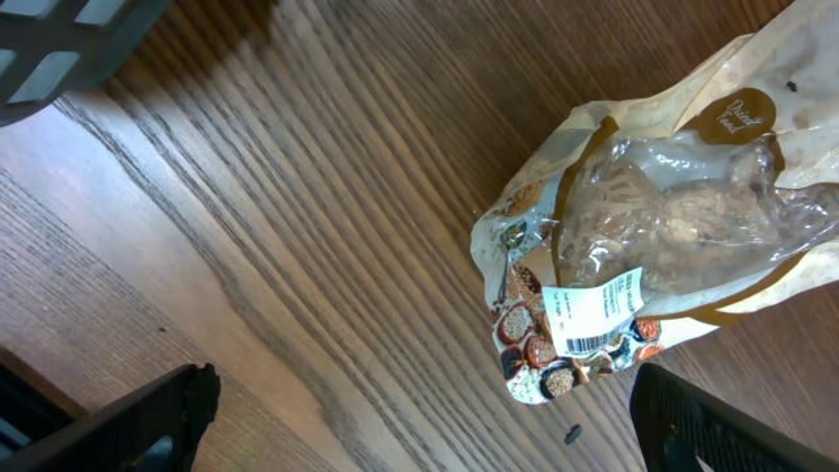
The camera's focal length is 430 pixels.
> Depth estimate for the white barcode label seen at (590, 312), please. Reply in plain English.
The camera is separated from the white barcode label seen at (590, 312) by 0.172 meters.
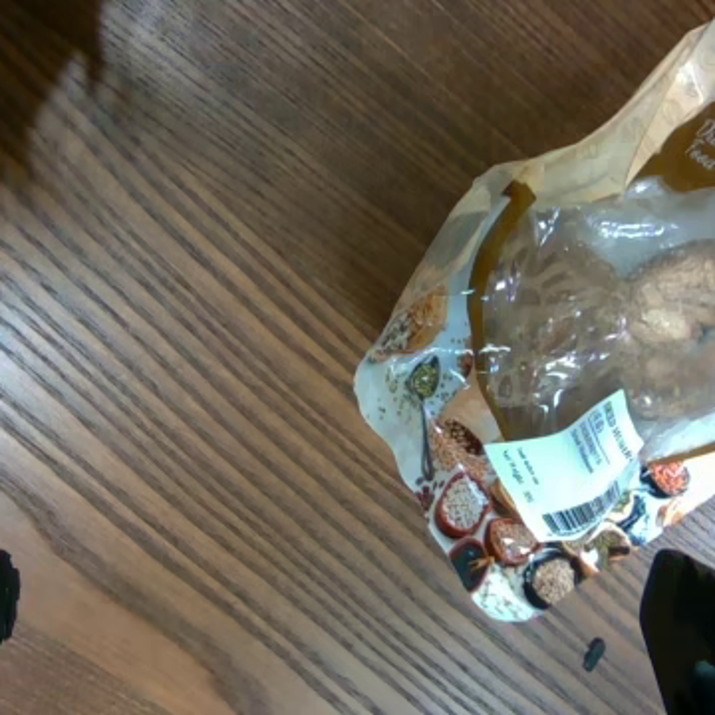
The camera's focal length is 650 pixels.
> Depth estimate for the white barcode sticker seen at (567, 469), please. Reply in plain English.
The camera is separated from the white barcode sticker seen at (567, 469) by 0.174 meters.
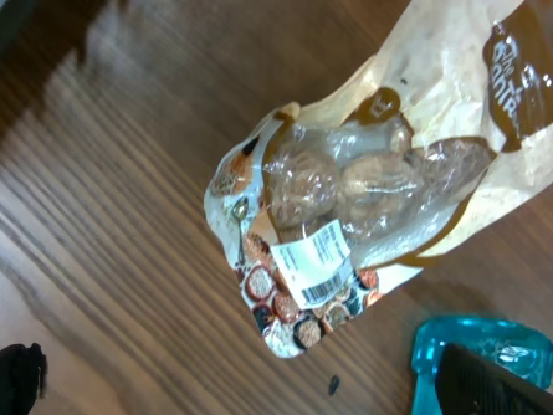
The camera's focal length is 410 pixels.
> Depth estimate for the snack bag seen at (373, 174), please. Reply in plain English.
The camera is separated from the snack bag seen at (373, 174) by 0.201 meters.
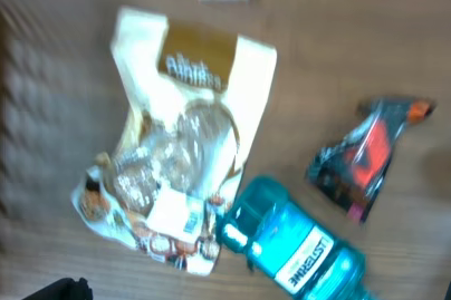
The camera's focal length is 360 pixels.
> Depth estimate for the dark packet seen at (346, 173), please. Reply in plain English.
The camera is separated from the dark packet seen at (346, 173) by 0.348 meters.
